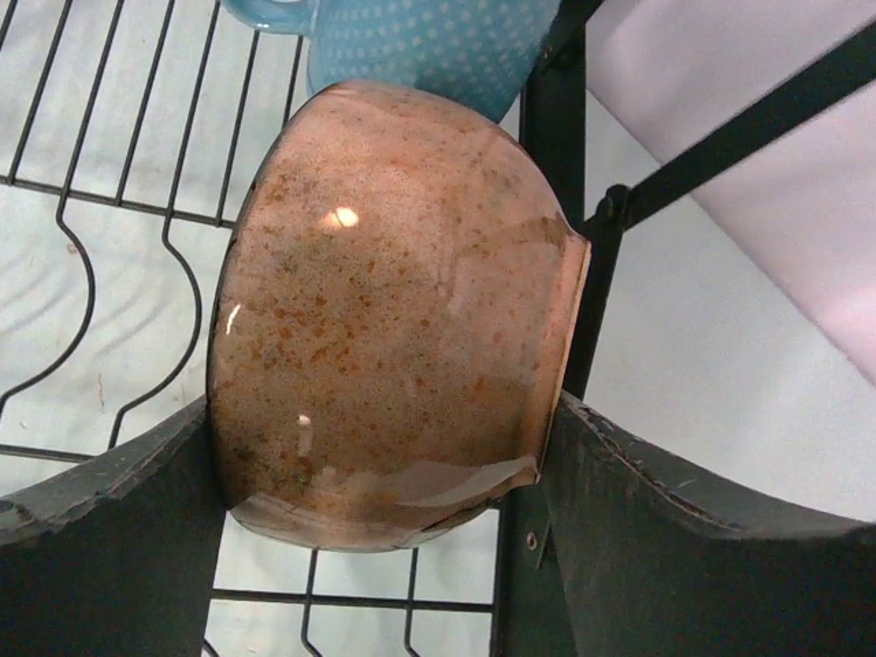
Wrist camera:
Which is in closer range of the fingertips, the brown bowl seen at [405, 266] or the blue mug seen at [453, 48]? -> the brown bowl
